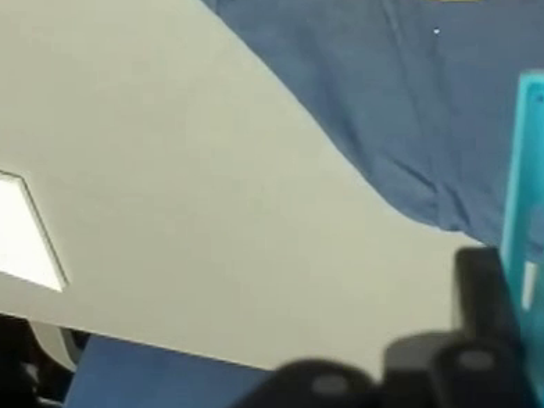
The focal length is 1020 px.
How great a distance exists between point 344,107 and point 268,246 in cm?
17.5

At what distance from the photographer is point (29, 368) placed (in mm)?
2401

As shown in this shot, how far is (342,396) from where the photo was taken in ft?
0.39

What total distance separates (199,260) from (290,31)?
0.887 feet

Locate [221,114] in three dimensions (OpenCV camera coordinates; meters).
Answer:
(-0.028, -0.052, 0.591)

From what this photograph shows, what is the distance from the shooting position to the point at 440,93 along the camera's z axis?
491 mm

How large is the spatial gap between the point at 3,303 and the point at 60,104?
1.051ft

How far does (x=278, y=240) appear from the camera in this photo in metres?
0.67

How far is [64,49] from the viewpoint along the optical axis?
1.980 ft

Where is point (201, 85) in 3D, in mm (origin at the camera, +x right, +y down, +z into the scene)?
(-39, -67, 579)

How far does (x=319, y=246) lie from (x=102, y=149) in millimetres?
154

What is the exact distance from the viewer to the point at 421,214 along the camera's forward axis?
1.860 ft

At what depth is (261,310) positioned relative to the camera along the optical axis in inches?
29.41

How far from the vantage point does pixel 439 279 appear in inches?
24.70

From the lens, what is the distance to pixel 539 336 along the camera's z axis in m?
0.14

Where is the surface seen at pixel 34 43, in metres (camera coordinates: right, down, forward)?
(-0.138, -0.095, 0.612)
